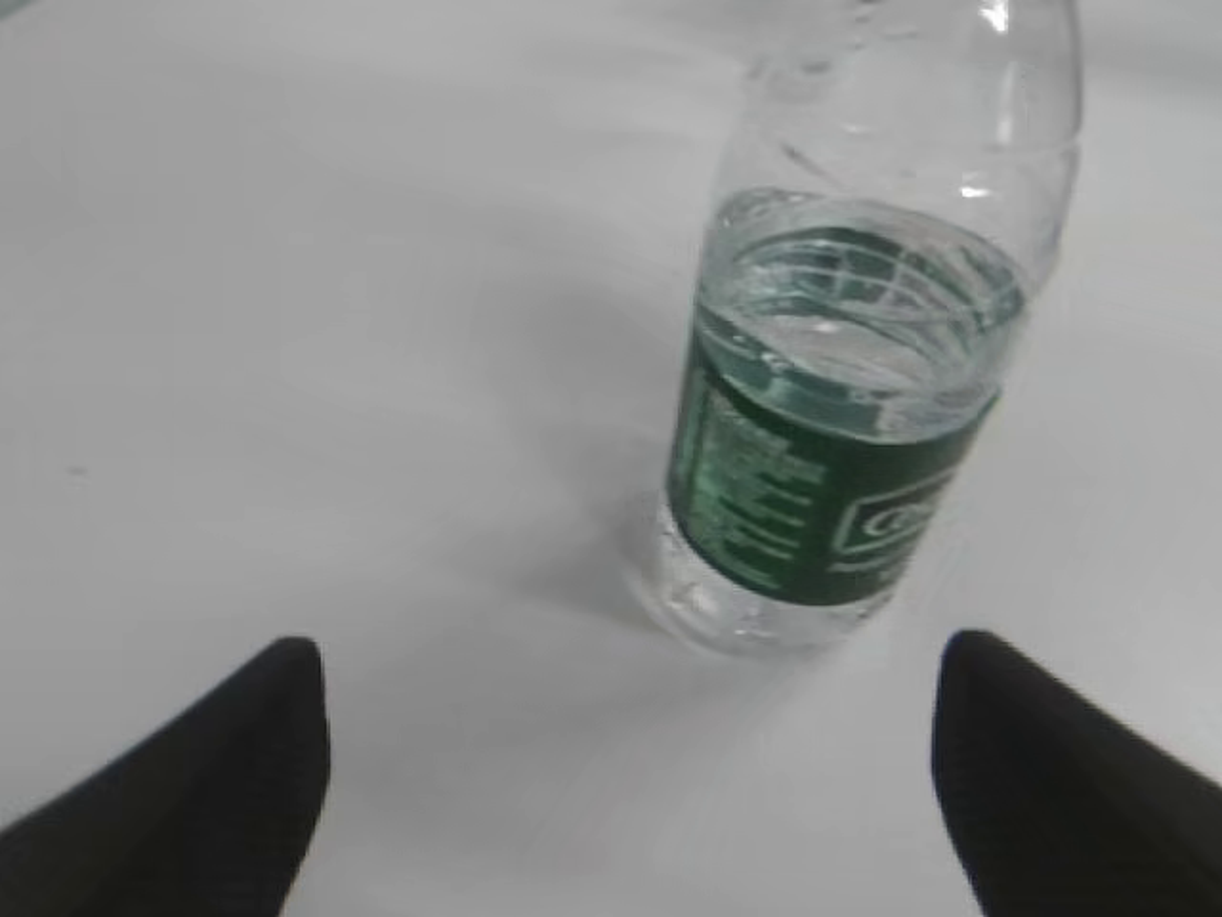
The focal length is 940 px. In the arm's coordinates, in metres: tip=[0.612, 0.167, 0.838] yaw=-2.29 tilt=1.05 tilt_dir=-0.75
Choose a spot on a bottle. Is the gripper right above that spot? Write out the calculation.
Bottle: pixel (898, 172)
Spot straight below the gripper: (605, 888)
Offset right in the picture ≈ 0.116 m
Offset up in the picture ≈ 0.269 m
Picture right, in the arm's axes = (cos(yaw), sin(yaw)) = (cos(-2.29), sin(-2.29)) = (-0.659, -0.752)
Picture up, in the arm's axes = (-sin(yaw), cos(yaw)) = (0.752, -0.659)
Move = offset right × picture right + offset up × picture up = 0.116 × (-0.659, -0.752) + 0.269 × (0.752, -0.659) = (0.126, -0.265) m
New position = tip + move = (0.612, 0.167) + (0.126, -0.265) = (0.738, -0.098) m
Distance to move = √(0.126² + (-0.265)²) = 0.293 m
Lined up (within 0.02 m)? 0.293 ≥ 0.02, so no
